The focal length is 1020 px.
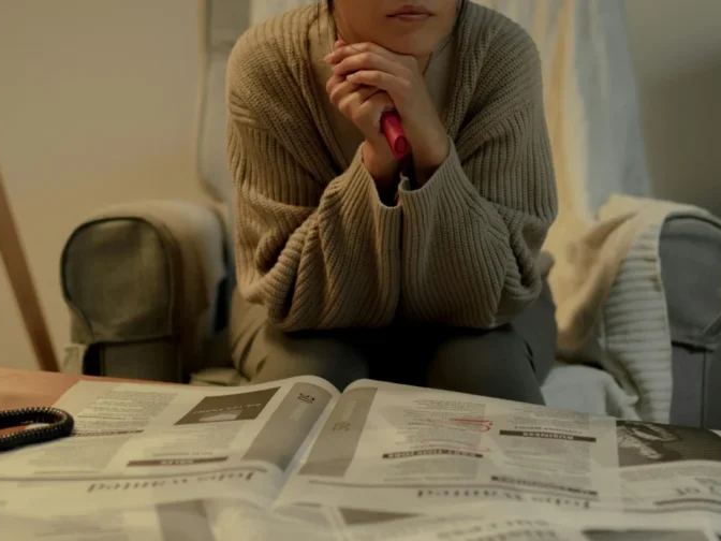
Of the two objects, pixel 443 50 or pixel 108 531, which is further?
pixel 443 50

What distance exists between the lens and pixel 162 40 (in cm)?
197

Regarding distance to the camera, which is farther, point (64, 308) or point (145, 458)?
point (64, 308)

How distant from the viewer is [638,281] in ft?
4.28

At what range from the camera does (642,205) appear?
4.59 feet

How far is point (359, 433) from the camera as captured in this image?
2.53 ft

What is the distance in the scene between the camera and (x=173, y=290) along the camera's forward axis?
136 centimetres

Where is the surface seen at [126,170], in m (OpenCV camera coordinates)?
(-0.47, -0.20, 2.04)

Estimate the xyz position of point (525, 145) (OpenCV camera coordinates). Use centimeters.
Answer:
(19, -14, 116)

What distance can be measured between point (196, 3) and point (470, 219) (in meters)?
1.07

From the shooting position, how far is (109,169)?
80.4 inches

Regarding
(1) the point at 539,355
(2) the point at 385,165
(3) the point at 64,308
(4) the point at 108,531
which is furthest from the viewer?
(3) the point at 64,308

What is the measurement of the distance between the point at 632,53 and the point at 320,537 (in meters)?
1.46

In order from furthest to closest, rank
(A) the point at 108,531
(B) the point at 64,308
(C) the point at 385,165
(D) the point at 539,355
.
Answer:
1. (B) the point at 64,308
2. (D) the point at 539,355
3. (C) the point at 385,165
4. (A) the point at 108,531

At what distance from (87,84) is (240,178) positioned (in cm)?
91

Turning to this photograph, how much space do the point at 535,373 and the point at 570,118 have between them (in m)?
0.56

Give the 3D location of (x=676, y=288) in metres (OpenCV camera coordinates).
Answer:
(0.40, 0.02, 1.29)

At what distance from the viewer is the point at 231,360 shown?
1429 millimetres

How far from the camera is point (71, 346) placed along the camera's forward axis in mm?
1385

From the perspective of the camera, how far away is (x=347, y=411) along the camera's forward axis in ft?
2.69

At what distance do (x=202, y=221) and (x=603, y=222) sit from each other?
57 centimetres

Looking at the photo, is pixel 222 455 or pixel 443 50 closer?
pixel 222 455

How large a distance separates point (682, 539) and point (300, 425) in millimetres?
298
